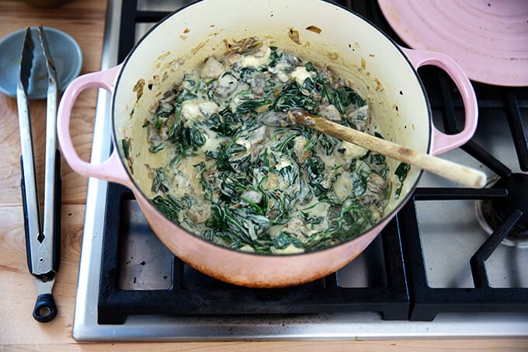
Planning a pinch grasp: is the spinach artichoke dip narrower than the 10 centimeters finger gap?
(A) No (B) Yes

(A) No

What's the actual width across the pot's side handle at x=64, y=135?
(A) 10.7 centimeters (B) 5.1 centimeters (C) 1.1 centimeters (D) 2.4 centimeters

(B) 5.1 centimeters

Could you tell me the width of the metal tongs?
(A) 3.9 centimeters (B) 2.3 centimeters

(A) 3.9 centimeters

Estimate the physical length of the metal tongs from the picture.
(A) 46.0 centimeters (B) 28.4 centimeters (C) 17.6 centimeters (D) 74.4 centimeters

(B) 28.4 centimeters

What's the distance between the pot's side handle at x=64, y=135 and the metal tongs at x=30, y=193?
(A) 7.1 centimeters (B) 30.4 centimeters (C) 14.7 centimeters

(C) 14.7 centimeters

